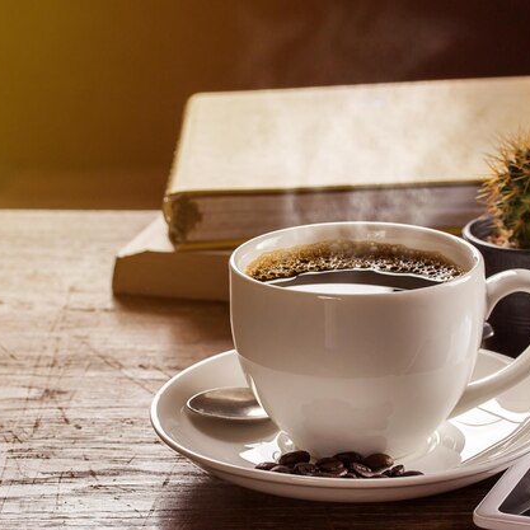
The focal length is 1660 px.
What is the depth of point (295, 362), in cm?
55.4
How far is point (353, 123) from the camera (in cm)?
90.5
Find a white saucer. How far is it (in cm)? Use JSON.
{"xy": [437, 460], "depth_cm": 57.3}
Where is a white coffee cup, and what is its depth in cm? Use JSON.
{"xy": [376, 345], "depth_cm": 54.6}
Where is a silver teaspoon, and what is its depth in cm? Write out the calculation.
Pixel: (243, 400)
Edges: (192, 411), (492, 334)
Span in pixels = sqrt((492 - 192)**2 + (411 - 334)**2) = 310 px
Real span ~ 11.3 cm
Depth = focal length * real span / span in pixels = 1660 * 11.3 / 310 = 60.5 cm
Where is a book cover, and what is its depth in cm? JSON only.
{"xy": [339, 153], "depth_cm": 84.2}
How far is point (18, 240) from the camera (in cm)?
89.3
